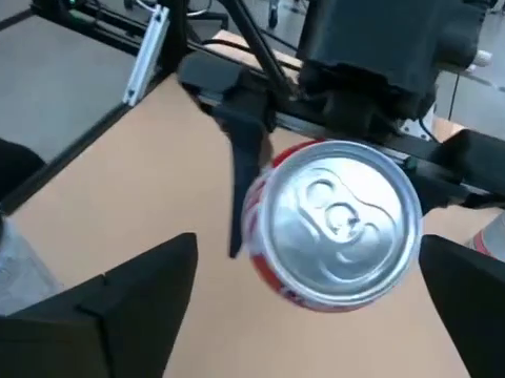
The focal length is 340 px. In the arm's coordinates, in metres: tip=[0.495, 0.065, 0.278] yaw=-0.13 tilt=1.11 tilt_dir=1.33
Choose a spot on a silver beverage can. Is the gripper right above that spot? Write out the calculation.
Silver beverage can: pixel (331, 215)
Where the gripper would land: (305, 263)
Error right in the image ≈ 0.008 m
Error up in the image ≈ 0.015 m
Image right, in the arm's axes = (cos(yaw), sin(yaw)) = (cos(-0.13), sin(-0.13)) = (0.992, -0.130)
Image up, in the arm's axes = (-sin(yaw), cos(yaw)) = (0.130, 0.992)
Move = error right × image right + error up × image up = 0.008 × (0.992, -0.130) + 0.015 × (0.130, 0.992) = (0.010, 0.014) m
Goal = tip + move = (0.495, 0.065) + (0.010, 0.014) = (0.505, 0.079) m
Length of the move = √(0.010² + 0.014²) = 0.017 m
Lined up (within 0.02 m)? 0.017 < 0.02, so yes
